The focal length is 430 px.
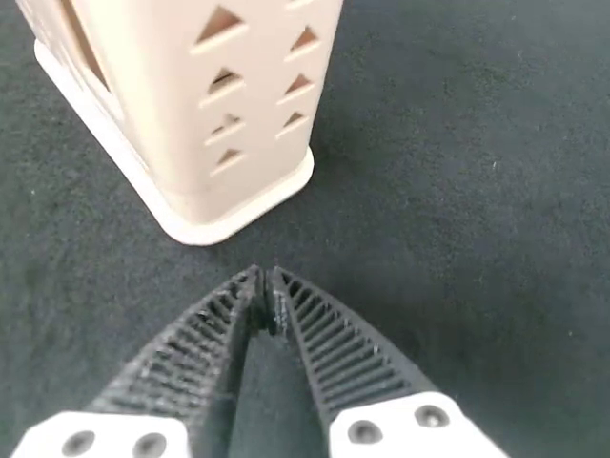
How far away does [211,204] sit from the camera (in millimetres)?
150

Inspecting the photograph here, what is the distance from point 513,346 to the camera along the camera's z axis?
161 millimetres

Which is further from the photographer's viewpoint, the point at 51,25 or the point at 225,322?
the point at 51,25

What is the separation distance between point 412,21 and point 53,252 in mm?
210

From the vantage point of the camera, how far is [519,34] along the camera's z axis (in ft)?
0.798

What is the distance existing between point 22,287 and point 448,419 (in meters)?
0.145

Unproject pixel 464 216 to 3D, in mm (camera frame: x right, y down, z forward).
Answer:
(71, -3, 185)

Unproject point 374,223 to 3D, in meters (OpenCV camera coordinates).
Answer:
(0.031, 0.001, 0.178)

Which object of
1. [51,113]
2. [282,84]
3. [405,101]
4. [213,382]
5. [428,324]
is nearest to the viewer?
[213,382]

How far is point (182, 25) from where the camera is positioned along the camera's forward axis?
0.280 feet

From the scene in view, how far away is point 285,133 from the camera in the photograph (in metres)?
0.145

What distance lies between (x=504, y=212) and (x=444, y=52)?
0.314ft

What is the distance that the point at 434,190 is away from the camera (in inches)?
7.44

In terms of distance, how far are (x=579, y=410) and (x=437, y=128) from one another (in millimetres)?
128

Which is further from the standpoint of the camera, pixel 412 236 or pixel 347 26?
pixel 347 26

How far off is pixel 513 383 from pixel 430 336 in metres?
0.032

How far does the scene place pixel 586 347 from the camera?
16.4 centimetres

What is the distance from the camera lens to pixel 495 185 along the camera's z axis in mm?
194

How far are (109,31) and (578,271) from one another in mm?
187

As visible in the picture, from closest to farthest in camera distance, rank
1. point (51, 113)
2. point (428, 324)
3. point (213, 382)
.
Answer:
point (213, 382), point (428, 324), point (51, 113)

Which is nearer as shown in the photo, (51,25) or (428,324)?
(51,25)

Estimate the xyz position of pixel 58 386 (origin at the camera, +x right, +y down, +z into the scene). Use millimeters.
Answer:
(-77, 53, 139)

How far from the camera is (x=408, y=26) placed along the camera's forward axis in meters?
0.236
